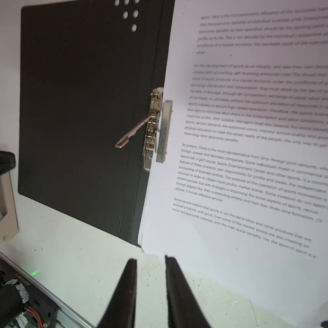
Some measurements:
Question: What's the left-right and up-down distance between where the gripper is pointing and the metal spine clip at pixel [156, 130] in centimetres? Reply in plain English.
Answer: 1.2 centimetres right and 1.7 centimetres up to line up with the metal spine clip at pixel [156, 130].

